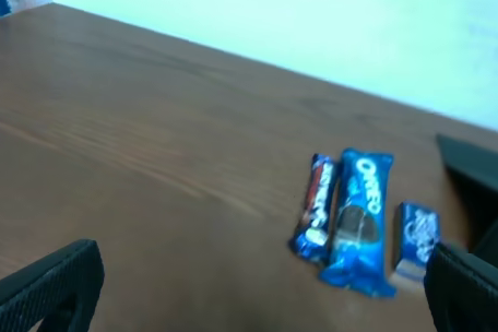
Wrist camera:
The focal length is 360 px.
Input: I need to line up with the Oreo packet at pixel column 354, row 271. How far sideways (mm)?
Output: 74 right
Input: How far does the hand have to reach forward to get level with the Oreo packet at pixel column 354, row 271 (mm)?
Output: 133
Input: Which vertical adjustment, up or down in the camera picture, aims the jaws straight at the Oreo packet at pixel column 354, row 271?
Output: down
